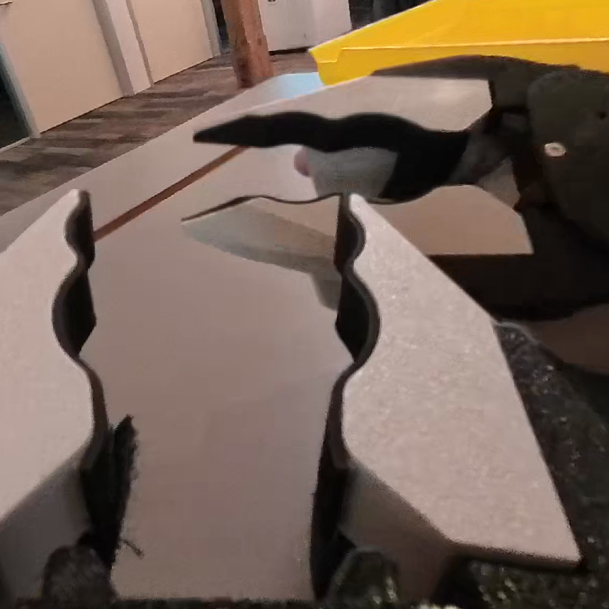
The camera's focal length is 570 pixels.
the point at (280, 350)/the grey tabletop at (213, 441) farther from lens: The point at (280, 350)
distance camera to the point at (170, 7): 4581 millimeters
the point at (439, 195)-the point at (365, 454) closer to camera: The point at (365, 454)
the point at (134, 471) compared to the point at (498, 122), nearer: The point at (498, 122)
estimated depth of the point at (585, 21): 490 millimeters
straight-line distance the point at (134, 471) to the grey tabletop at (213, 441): 36 millimeters
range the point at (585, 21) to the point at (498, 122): 375 millimeters
